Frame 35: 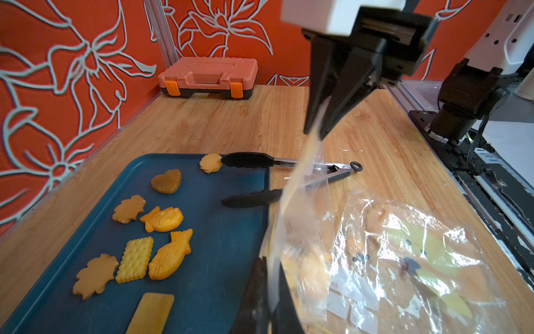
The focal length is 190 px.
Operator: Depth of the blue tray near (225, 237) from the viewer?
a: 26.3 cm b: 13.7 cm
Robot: a
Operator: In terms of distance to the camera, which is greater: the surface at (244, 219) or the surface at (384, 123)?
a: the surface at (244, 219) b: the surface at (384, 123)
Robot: b
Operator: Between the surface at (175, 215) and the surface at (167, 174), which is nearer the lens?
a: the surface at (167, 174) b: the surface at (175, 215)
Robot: b
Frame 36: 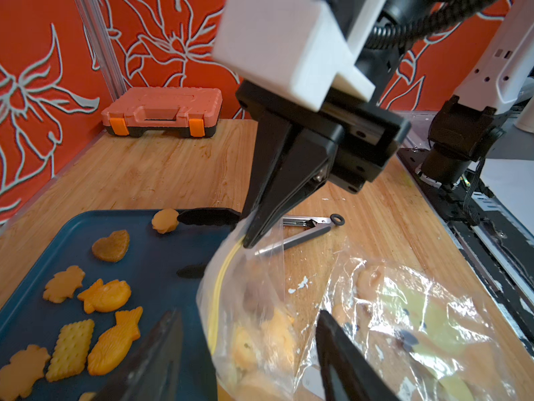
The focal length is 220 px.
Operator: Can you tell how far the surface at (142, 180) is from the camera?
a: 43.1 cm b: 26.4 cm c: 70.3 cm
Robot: a
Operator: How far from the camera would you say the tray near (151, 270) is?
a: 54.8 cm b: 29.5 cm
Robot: b
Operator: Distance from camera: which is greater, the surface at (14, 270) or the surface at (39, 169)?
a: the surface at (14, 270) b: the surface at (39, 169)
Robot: b
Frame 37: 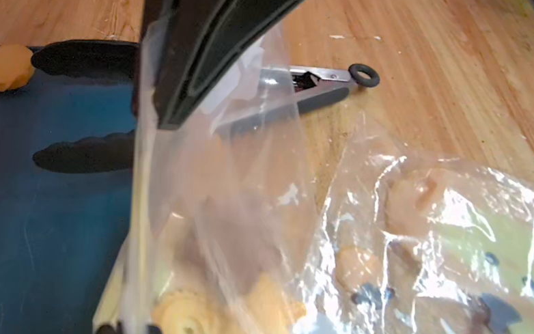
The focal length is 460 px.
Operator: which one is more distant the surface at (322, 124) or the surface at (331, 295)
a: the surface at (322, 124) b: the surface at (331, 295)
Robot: a
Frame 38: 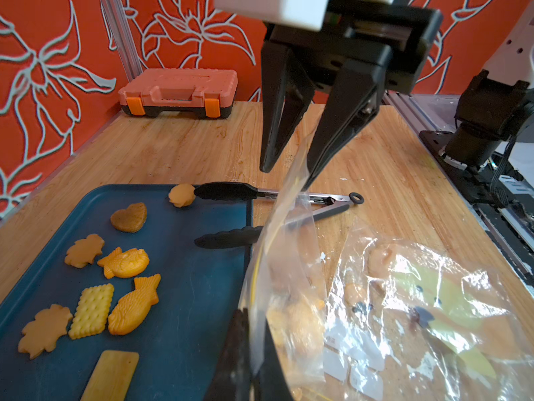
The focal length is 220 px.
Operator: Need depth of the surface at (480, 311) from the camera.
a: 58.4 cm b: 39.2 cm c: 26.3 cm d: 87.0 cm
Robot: c
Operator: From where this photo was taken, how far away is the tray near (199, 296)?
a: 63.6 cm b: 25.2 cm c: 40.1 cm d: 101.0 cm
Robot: b
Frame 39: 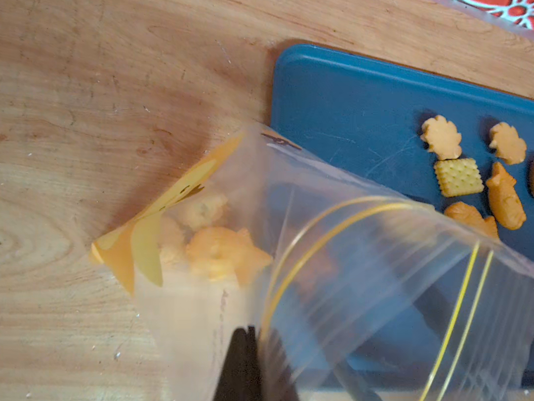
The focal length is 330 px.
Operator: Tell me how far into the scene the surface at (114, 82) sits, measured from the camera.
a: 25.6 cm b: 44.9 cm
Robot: a
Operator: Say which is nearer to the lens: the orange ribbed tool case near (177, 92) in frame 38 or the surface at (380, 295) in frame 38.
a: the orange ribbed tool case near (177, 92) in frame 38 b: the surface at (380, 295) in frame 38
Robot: b
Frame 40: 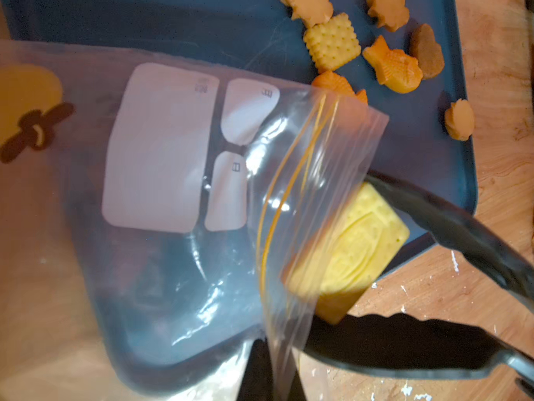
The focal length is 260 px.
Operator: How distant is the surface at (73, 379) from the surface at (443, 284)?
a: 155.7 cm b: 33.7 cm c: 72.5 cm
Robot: b
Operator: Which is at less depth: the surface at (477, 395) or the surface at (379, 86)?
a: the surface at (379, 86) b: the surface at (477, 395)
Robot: a
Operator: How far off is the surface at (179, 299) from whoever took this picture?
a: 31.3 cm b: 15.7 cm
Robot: b
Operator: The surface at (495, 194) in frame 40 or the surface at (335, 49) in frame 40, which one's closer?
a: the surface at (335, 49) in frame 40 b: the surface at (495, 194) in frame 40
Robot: a
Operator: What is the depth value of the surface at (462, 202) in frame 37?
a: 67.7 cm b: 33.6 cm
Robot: b
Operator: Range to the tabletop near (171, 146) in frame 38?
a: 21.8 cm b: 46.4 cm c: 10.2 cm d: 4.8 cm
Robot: b
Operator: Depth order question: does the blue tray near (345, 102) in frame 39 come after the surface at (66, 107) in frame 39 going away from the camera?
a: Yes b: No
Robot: a
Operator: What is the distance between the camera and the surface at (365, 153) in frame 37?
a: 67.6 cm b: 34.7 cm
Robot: b
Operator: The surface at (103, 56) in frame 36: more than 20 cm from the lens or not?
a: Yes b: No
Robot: a
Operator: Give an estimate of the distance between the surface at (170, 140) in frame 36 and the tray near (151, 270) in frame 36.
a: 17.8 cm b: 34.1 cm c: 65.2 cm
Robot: b
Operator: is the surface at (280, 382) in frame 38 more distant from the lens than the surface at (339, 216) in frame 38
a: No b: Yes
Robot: a
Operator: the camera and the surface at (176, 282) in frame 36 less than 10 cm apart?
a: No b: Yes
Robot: a
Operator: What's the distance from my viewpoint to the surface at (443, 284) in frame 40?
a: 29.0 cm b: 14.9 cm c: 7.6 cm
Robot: a
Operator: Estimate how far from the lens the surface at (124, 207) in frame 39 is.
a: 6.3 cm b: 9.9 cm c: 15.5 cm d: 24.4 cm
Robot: d
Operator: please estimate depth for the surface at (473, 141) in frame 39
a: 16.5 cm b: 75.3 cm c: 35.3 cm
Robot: c
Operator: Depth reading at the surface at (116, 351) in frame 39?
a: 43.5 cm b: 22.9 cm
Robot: b
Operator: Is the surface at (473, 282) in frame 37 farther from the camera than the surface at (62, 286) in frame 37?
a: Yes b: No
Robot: a
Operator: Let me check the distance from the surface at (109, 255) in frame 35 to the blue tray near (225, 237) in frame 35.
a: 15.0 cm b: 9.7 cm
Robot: a
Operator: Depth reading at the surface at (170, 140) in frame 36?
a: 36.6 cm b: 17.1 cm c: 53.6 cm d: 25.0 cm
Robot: c
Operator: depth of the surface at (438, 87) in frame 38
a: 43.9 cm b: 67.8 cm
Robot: b
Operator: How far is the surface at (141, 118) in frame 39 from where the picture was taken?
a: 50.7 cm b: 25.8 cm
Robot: b
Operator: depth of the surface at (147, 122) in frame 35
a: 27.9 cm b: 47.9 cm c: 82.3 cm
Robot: b
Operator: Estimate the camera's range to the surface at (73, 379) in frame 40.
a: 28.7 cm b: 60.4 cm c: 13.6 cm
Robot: c
